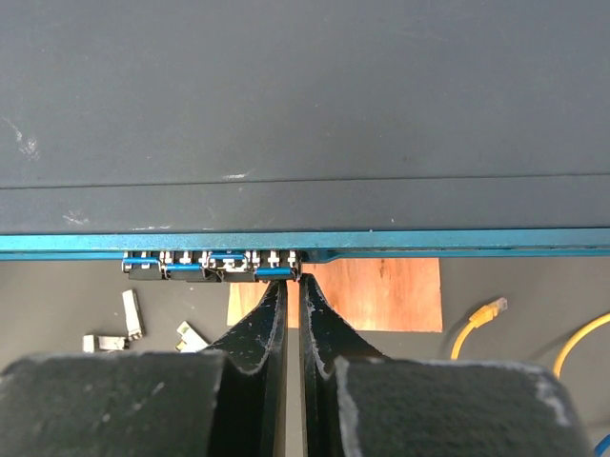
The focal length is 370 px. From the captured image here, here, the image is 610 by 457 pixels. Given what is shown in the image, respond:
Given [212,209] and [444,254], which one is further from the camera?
[444,254]

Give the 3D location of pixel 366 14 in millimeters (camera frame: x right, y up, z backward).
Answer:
(21, 72, -124)

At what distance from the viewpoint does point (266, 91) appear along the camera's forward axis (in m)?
0.121

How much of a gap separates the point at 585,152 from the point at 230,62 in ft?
0.373

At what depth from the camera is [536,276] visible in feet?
1.254

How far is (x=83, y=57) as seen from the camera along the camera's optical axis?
12.8 cm

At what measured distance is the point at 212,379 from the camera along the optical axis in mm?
33

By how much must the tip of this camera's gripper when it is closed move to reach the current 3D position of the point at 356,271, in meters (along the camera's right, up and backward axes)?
(0.059, -0.022, -0.246)

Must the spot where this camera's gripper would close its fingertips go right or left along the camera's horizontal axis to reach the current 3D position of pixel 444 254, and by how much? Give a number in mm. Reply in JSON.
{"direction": "right", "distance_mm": 57}

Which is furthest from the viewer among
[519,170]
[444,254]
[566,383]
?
[566,383]

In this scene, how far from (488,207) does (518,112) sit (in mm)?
32

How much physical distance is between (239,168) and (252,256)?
28 millimetres

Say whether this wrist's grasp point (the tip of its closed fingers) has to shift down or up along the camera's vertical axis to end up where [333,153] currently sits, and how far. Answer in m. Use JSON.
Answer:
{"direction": "up", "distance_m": 0.044}

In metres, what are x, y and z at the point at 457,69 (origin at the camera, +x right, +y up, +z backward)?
(0.048, 0.051, -0.117)

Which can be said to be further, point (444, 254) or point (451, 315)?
point (451, 315)

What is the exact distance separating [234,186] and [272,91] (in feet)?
0.110

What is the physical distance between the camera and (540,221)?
106 mm

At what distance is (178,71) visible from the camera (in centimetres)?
12.4

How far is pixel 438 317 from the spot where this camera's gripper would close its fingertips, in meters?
0.272

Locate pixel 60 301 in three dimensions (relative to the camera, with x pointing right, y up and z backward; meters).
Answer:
(-0.286, -0.082, -0.432)

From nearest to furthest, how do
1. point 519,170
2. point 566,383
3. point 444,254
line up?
point 519,170 < point 444,254 < point 566,383

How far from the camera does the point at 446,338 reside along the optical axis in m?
0.377

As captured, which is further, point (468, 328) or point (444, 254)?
point (468, 328)

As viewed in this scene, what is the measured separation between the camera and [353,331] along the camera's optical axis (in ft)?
0.296

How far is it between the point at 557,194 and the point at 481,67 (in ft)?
0.150

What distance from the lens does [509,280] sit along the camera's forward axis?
38.4 centimetres

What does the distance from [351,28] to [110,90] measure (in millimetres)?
84
